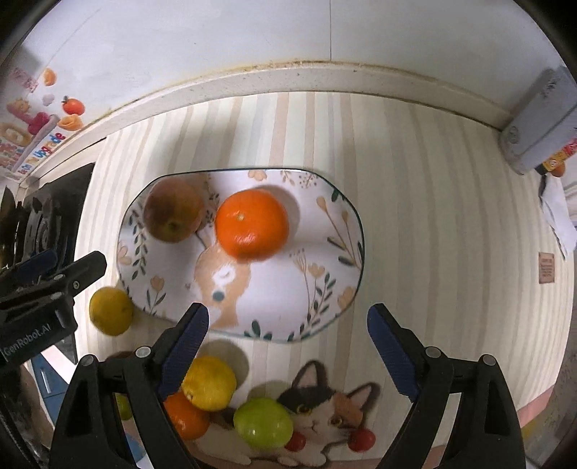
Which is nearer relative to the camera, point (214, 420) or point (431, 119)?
point (214, 420)

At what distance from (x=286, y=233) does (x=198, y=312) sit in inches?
4.19

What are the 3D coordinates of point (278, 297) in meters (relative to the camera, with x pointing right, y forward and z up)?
(-0.008, 0.208, -0.049)

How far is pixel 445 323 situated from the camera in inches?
7.38

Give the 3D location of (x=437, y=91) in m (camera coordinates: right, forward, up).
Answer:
(0.207, 0.197, 0.211)

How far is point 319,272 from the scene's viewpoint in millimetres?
206

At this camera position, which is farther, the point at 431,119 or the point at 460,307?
the point at 431,119

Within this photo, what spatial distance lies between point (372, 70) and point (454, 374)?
30.7 centimetres

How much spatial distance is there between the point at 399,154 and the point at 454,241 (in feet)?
0.389

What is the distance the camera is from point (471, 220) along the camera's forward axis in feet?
0.652

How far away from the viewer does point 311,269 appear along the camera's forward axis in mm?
208

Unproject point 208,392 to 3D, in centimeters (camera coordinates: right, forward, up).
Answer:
(-7.0, 16.0, -13.2)

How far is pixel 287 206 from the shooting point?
0.218 m

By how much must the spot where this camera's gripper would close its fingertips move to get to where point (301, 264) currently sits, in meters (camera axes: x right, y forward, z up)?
(0.013, 0.081, 0.018)

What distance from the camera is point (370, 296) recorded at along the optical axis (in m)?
0.205

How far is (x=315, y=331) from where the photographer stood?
179 millimetres

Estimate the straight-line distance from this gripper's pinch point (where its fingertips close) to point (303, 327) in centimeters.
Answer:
6.9

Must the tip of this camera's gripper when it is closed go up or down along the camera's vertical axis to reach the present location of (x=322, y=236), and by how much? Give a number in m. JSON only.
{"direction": "up", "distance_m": 0.045}

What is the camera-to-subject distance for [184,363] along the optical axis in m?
0.077

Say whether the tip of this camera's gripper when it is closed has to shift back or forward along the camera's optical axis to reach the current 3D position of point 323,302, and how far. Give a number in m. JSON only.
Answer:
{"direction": "forward", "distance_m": 0.065}

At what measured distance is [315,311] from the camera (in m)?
0.192

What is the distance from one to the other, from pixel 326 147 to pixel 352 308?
17.7 centimetres

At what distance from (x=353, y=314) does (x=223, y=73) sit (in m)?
0.335

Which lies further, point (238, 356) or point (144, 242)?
point (144, 242)

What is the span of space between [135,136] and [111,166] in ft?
0.226
